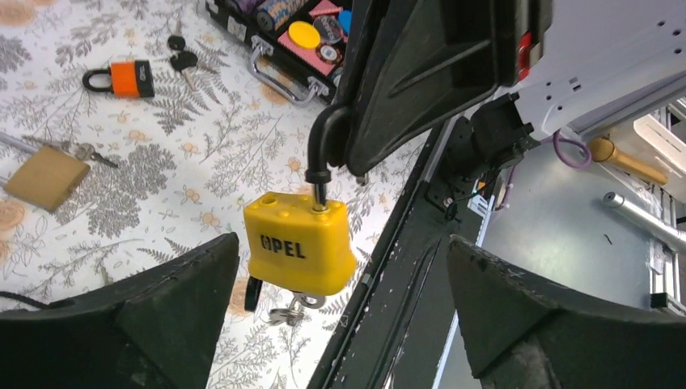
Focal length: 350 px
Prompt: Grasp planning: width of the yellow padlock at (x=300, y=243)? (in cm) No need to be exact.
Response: 5cm

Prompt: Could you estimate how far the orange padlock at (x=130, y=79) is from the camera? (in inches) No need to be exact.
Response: 16in

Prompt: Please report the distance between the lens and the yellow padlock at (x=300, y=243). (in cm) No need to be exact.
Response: 14cm

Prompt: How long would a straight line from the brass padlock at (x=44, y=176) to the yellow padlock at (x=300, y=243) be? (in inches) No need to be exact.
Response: 14in

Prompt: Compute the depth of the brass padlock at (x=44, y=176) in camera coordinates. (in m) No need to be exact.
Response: 0.34m

